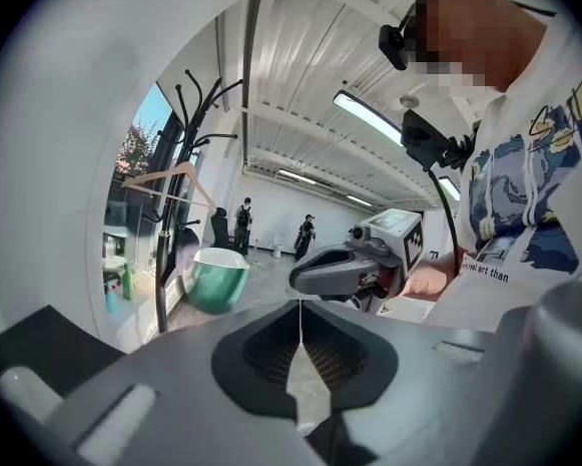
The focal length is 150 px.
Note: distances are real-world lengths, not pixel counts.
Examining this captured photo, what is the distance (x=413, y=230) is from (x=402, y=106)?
1757 millimetres

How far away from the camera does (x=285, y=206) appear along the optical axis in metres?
4.454

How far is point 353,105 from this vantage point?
1199 mm

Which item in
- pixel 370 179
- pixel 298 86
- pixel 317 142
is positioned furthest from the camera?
pixel 370 179

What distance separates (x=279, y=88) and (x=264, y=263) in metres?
3.457

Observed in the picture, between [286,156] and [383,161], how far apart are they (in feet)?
7.496

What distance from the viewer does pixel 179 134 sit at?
104.6 cm

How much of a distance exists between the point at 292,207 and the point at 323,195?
109.3 centimetres

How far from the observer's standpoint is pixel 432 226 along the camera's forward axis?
3540mm

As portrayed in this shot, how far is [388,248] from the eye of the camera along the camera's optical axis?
0.168 m

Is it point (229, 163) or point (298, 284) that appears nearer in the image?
point (298, 284)

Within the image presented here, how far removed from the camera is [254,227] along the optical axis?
14.123ft

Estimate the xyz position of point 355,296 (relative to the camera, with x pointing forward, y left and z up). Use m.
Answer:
(0.189, -0.087, -0.087)

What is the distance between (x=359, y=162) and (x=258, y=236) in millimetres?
3237

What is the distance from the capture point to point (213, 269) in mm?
1204

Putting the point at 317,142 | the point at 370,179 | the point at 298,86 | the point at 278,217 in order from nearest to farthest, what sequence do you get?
the point at 298,86 < the point at 317,142 < the point at 370,179 < the point at 278,217

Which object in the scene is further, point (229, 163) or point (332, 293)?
point (229, 163)

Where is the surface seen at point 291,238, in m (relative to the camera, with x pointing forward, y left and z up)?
(4.547, 0.002, -0.151)

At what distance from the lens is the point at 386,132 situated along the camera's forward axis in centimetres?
141.9

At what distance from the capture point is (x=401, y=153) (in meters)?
2.141

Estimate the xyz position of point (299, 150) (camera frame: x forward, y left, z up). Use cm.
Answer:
(316.3, -16.6, 186.6)

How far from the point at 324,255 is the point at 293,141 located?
3235 millimetres
